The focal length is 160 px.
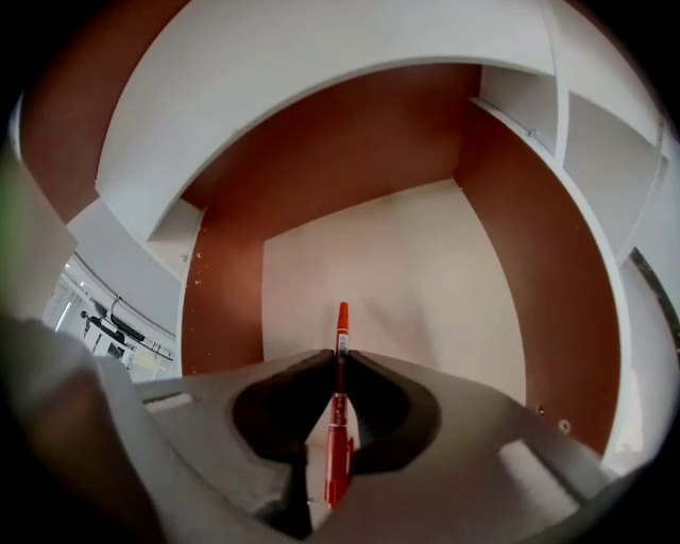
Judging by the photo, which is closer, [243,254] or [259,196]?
[259,196]

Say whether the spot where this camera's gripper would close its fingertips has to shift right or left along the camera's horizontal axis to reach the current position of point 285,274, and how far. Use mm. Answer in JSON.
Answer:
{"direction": "left", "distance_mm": 62}

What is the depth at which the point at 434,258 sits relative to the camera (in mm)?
149

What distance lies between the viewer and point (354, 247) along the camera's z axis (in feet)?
0.591

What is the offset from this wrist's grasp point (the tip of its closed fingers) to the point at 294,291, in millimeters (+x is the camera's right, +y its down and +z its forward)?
(-46, -29, 81)

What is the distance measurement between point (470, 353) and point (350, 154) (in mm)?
219

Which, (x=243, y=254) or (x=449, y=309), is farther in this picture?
(x=243, y=254)

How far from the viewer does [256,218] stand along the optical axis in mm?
185

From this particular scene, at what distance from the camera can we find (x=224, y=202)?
0.497ft

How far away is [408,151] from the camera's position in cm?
13.2

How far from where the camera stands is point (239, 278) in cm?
17.4

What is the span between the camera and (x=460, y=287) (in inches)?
5.24

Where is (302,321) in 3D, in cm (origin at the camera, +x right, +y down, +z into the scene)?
(-4.1, 5.7, 17.3)

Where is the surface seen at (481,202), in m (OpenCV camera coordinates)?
(0.151, -0.073, 0.127)

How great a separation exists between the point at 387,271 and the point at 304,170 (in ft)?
0.435

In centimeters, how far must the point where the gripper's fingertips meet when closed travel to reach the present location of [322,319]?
6.1

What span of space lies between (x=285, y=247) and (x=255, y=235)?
0.165 feet

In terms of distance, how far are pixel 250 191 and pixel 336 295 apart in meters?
0.147

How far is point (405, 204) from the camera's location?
175 mm

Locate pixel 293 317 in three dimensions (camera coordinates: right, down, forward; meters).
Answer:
(-0.052, 0.053, 0.178)

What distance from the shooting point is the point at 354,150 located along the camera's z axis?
0.422ft

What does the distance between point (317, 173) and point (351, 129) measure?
55 mm

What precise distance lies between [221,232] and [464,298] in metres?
0.272
